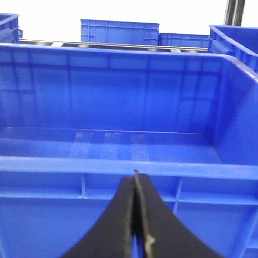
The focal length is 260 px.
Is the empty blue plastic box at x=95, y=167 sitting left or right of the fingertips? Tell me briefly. Easy: left.
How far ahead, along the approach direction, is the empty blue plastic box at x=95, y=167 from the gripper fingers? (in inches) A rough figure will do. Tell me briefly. 2 inches in the pointing direction.
